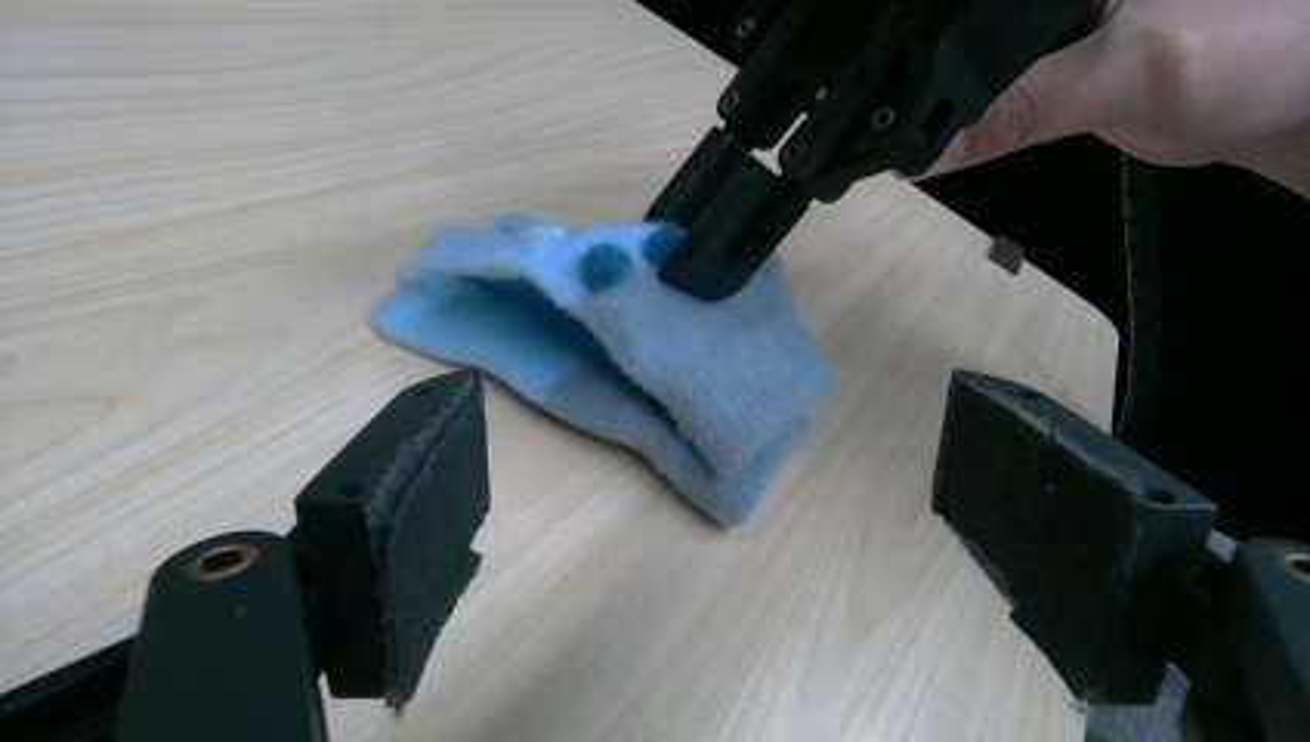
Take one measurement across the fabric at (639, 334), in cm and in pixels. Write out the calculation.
Real span ≈ 13.0 cm
Opposite edges: (448, 228), (805, 426)
Apparent span = sqrt((805 - 448)^2 + (426 - 228)^2) = 408 px
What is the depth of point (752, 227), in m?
0.175
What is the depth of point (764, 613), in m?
0.177
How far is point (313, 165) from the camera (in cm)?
23.5
